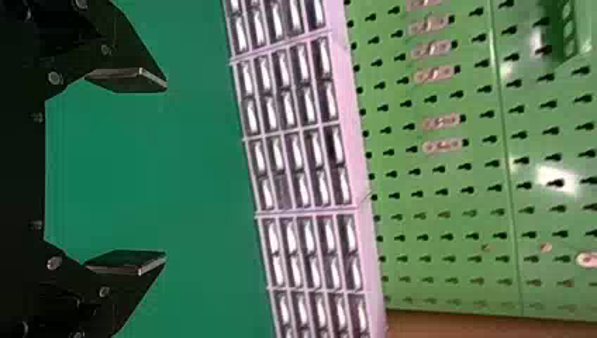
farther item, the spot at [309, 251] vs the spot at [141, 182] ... The spot at [309, 251].
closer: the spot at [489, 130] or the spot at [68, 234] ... The spot at [68, 234].
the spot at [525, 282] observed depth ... 60.5 centimetres.
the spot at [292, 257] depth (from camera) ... 62.9 centimetres.
